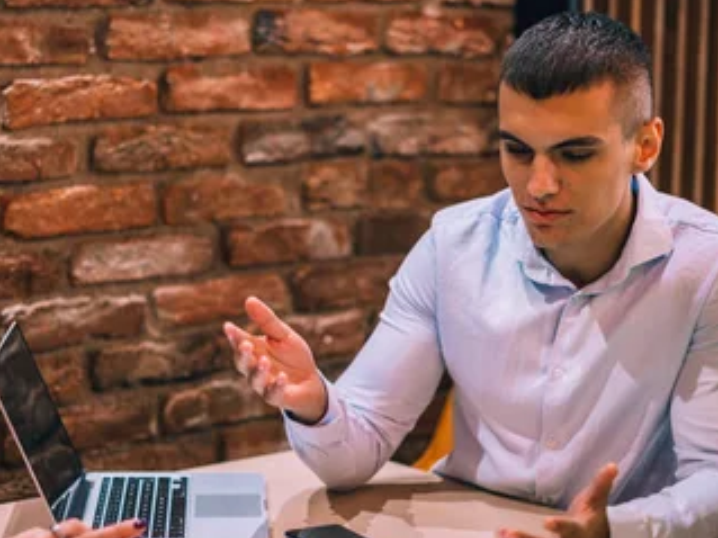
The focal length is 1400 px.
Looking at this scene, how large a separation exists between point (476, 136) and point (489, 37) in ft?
0.71

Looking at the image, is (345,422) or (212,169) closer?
(345,422)

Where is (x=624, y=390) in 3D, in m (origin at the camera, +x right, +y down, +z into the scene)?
(0.39, 0.18, 2.07)

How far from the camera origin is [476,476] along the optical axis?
2209mm

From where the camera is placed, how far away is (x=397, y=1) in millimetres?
2944

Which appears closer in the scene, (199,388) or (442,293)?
(442,293)

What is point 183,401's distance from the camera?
2.76m

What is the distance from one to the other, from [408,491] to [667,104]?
141 cm

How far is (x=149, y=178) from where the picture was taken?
265 centimetres

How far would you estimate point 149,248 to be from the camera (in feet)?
8.75

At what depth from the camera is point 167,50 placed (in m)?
2.64

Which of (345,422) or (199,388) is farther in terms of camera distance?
(199,388)

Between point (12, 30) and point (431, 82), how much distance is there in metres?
0.95

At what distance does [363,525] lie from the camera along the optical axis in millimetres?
1915

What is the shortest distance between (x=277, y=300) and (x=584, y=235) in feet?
3.11

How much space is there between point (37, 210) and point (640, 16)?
141 cm

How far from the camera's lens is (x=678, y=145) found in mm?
3163

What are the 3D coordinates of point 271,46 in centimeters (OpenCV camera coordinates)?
(-17, -44, 278)

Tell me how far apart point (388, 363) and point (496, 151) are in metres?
1.02

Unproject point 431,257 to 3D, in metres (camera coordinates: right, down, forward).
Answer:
(0.12, -0.02, 2.28)

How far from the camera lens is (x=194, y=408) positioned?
9.10ft
